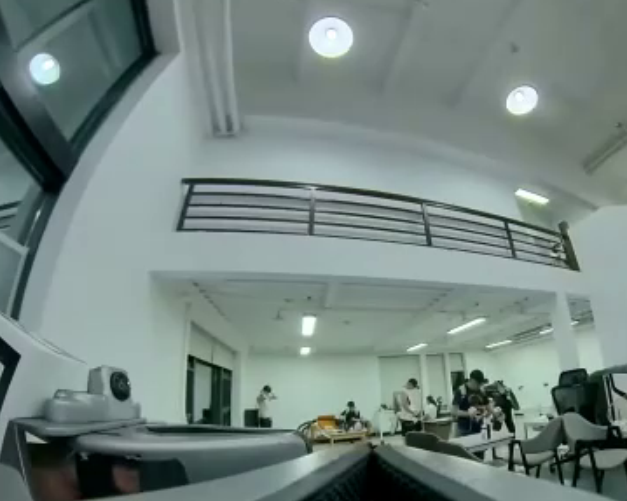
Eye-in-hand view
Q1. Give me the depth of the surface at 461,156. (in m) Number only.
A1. 4.32

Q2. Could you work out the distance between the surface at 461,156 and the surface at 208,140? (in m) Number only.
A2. 4.25

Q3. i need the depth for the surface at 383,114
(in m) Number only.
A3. 4.57

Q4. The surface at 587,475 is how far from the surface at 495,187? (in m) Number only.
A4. 4.92

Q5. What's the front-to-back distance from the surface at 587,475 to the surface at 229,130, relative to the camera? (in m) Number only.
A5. 3.09

